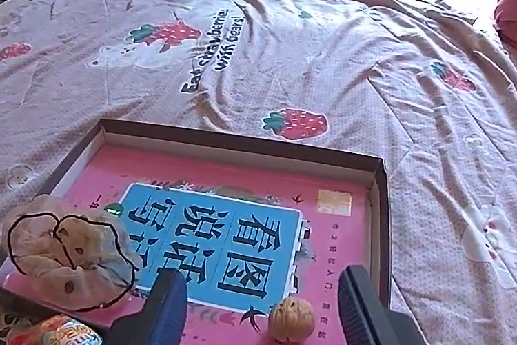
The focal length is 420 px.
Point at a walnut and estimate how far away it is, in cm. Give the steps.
Location: (290, 318)
Endpoints: (268, 319), (314, 319)
Span in the image = 314 - 268 = 46 px
Real span ≈ 3.1 cm
Distance = focal length × real span / span in the image = 420 × 3.1 / 46 = 28.3 cm
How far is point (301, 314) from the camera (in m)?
0.270
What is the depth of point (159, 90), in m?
0.523
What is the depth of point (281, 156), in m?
0.420
